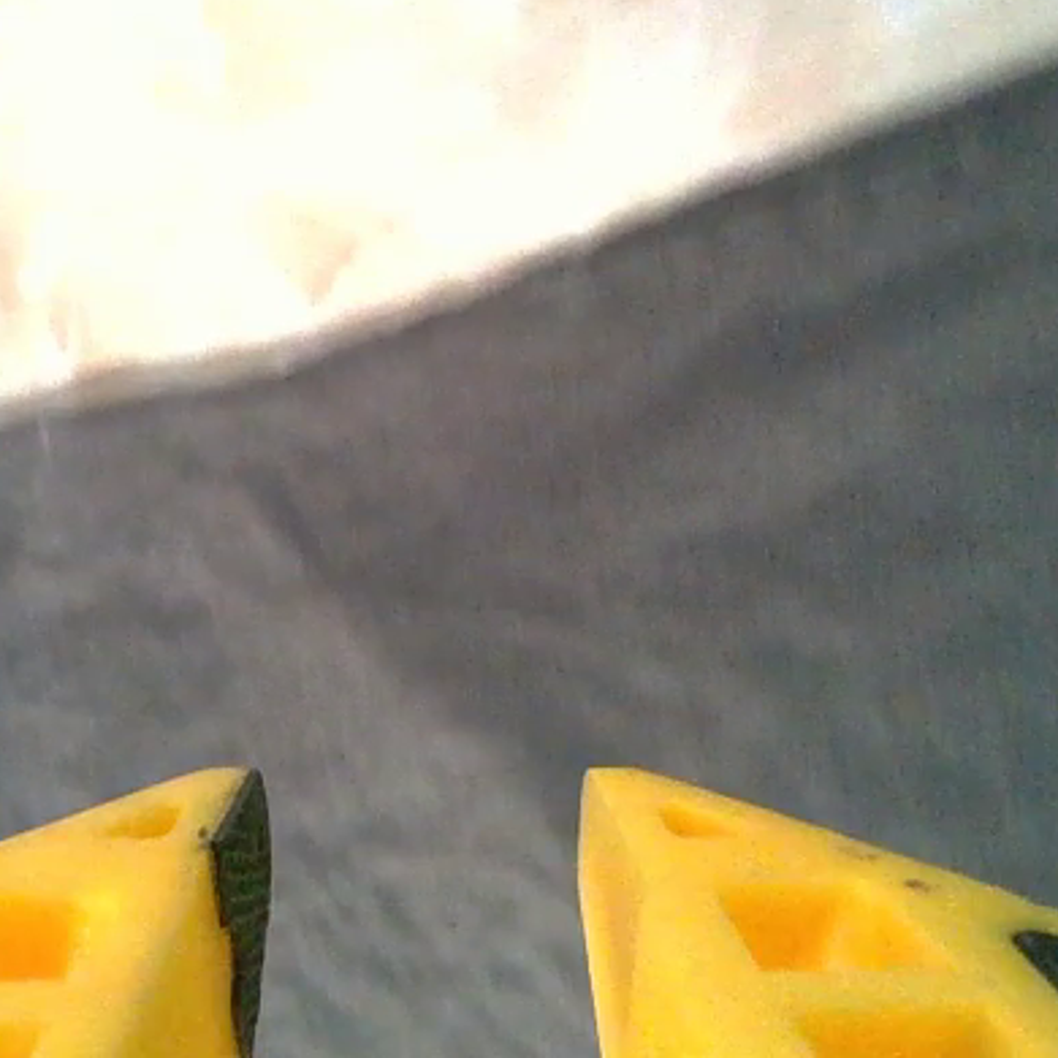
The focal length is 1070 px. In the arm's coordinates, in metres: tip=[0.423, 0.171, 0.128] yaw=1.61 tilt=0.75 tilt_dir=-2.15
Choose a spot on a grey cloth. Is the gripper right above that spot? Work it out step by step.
Grey cloth: at (845, 500)
Going straight down, the gripper lands at: (819, 596)
Offset right in the picture ≈ 0.005 m
Offset up in the picture ≈ 0.017 m
Picture right, in the arm's axes = (cos(yaw), sin(yaw)) = (cos(1.61), sin(1.61)) = (-0.039, 0.999)
Picture up, in the arm's axes = (-sin(yaw), cos(yaw)) = (-0.999, -0.039)
Move = offset right × picture right + offset up × picture up = 0.005 × (-0.039, 0.999) + 0.017 × (-0.999, -0.039) = (-0.017, 0.004) m
Goal = tip + move = (0.423, 0.171) + (-0.017, 0.004) = (0.406, 0.175) m
Distance to move = √((-0.017)² + 0.004²) = 0.017 m
Lined up (within 0.02 m)? 0.017 < 0.02, so yes
